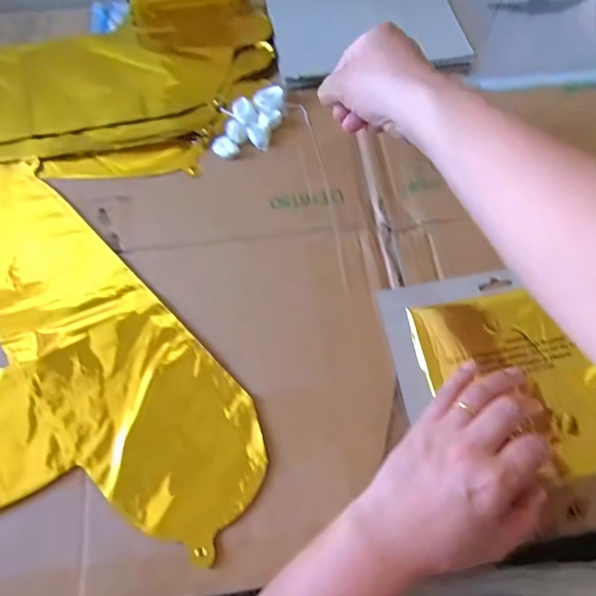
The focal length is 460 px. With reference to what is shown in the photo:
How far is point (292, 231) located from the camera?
391 mm

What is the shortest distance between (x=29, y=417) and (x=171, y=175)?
0.733 feet

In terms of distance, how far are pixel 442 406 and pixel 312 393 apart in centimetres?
9.2

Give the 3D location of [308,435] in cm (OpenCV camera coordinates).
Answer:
(0.8, 9.7, 32.9)

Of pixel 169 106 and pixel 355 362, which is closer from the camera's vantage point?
pixel 355 362

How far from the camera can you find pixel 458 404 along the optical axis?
298 mm

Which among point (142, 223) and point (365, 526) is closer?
point (365, 526)

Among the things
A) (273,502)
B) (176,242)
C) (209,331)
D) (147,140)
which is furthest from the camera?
(147,140)

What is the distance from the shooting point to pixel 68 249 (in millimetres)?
389

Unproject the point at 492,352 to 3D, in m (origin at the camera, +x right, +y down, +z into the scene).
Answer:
(0.146, 0.041, 0.339)

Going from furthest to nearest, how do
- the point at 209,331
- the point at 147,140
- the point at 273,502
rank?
the point at 147,140 → the point at 209,331 → the point at 273,502

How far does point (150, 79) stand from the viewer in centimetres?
46.5

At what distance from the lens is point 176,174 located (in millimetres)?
423

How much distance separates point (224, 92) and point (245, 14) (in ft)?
0.374

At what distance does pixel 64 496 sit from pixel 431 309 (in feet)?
0.951

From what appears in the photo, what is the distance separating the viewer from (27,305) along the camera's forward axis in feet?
1.211

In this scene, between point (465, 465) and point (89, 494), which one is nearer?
point (465, 465)

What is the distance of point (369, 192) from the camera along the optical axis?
1.338ft

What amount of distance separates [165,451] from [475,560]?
0.685 ft

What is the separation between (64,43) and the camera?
0.492 m

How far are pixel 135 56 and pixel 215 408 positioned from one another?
1.205 feet

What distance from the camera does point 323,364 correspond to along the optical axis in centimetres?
34.4

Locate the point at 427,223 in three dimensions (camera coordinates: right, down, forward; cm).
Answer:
(11.1, -6.3, 38.7)
